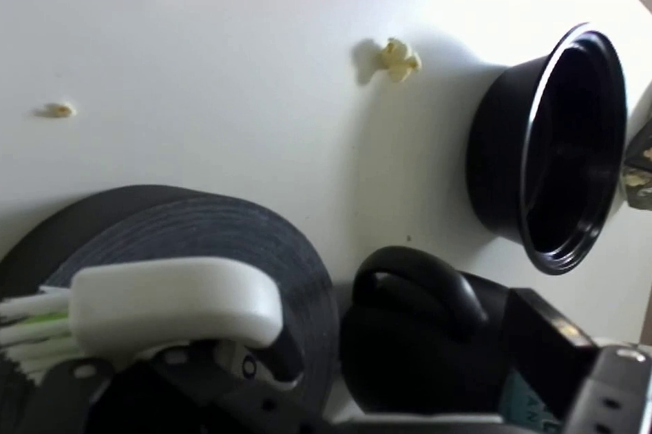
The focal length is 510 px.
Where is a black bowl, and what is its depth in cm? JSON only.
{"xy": [546, 138], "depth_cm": 42.4}
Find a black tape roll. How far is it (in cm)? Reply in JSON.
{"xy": [136, 222], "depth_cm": 17.1}
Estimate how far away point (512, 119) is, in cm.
33.0
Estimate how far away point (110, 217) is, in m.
0.176
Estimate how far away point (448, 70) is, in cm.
33.4
